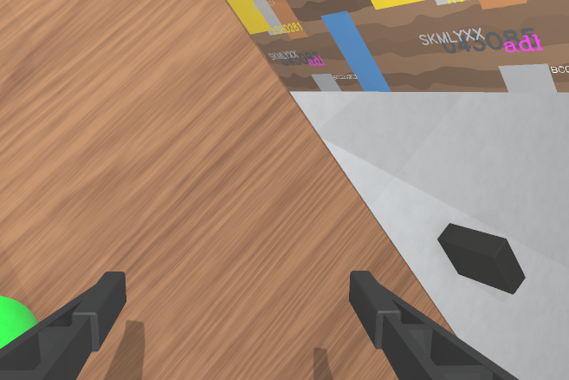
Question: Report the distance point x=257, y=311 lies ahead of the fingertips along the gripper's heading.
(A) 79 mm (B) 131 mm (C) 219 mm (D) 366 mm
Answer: (A) 79 mm

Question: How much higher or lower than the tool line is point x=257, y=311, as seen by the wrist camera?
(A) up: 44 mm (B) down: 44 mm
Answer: (B) down: 44 mm

